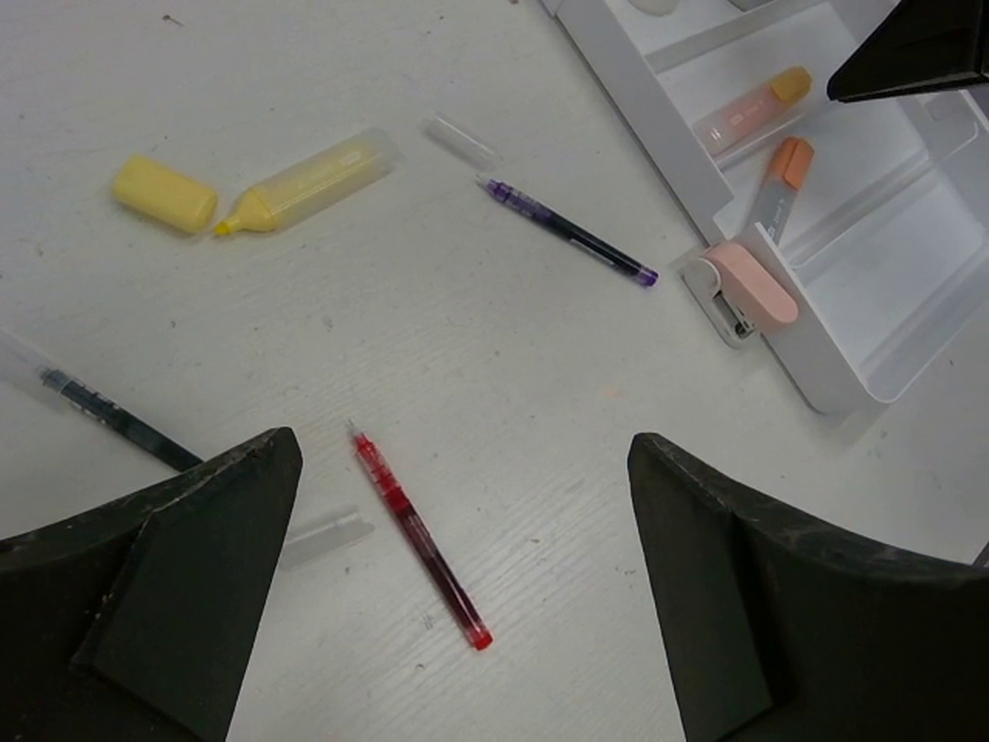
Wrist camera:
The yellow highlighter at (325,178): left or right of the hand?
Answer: left
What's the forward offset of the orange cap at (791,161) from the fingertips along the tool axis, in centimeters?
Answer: 29.5
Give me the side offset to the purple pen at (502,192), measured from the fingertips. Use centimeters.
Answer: 1.5 right
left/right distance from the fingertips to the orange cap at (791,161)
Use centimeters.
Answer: 21.5 right
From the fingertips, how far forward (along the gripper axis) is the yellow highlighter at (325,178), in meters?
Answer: 0.192
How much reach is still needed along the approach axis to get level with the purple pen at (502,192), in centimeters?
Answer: 21.9
